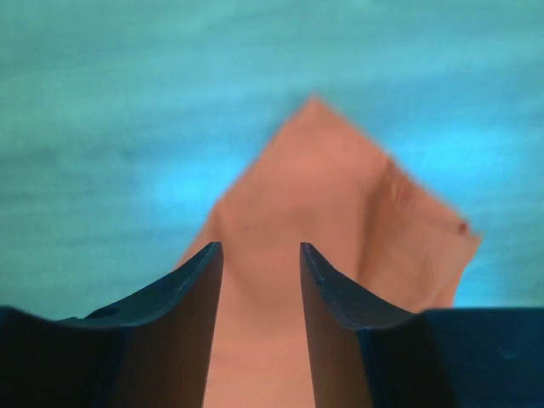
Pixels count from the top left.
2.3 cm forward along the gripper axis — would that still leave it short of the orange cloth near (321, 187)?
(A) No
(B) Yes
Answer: B
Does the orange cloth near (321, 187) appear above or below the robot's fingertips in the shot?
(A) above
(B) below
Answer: A
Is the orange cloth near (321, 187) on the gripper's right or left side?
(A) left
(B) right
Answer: B
